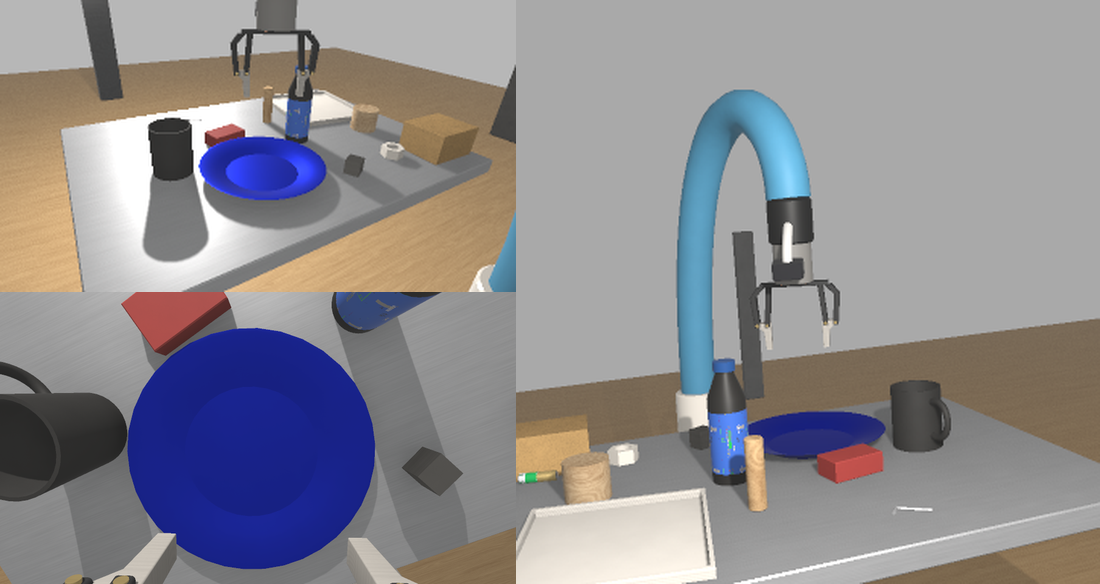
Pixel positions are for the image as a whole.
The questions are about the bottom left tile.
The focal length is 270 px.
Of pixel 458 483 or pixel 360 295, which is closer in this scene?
pixel 360 295

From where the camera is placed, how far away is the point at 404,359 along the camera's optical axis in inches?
9.68

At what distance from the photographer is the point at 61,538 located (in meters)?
0.284

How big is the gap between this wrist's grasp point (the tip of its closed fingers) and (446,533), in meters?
0.253

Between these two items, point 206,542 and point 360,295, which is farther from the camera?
point 206,542

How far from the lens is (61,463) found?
0.586ft

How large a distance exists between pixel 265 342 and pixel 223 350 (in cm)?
3.7

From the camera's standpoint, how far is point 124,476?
271mm

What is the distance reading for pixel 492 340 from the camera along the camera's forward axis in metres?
0.241

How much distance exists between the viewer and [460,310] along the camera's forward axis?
237 mm

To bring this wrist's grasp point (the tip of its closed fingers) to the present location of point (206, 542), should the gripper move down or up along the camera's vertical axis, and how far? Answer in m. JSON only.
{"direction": "down", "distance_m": 0.054}

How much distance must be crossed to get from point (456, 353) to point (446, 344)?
0.044ft

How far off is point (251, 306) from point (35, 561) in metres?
0.350

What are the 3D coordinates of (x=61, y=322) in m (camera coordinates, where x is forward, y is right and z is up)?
(0.245, -0.181, 0.106)

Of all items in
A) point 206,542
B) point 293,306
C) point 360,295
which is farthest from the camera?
point 206,542

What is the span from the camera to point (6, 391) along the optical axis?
0.258 m

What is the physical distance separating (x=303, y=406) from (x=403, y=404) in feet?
0.313

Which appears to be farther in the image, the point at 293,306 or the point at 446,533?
the point at 446,533

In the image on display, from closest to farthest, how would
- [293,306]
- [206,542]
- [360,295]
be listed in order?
[360,295]
[293,306]
[206,542]

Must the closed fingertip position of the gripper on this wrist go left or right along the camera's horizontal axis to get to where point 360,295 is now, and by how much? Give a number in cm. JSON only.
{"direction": "right", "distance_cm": 6.7}

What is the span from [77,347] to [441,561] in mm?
1408

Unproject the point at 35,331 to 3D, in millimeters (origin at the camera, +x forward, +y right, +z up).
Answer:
(247, -206, 99)

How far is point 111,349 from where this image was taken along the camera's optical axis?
0.249 metres

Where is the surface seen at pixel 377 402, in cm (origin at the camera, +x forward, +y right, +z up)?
(25.3, 11.3, 3.4)

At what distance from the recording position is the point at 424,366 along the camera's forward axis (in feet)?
0.809

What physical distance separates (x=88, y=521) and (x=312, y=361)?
10.91 inches

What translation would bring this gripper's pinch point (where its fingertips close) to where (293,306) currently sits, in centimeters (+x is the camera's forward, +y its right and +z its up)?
(11.9, 3.0, 16.8)
